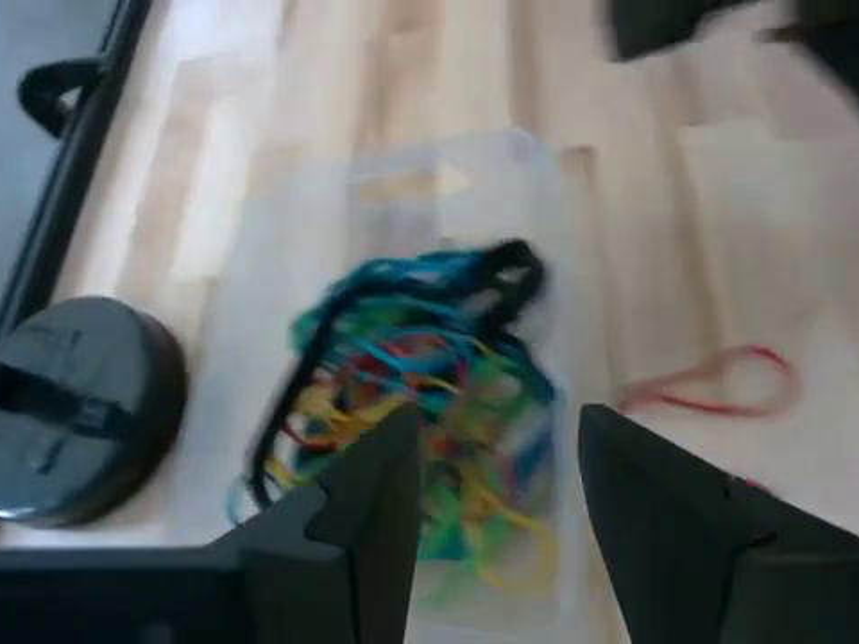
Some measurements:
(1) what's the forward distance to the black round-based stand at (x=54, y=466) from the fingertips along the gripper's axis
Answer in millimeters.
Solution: The black round-based stand at (x=54, y=466) is 150 mm ahead.
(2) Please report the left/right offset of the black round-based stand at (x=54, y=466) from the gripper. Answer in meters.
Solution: 0.209 m to the left to line up with the black round-based stand at (x=54, y=466).
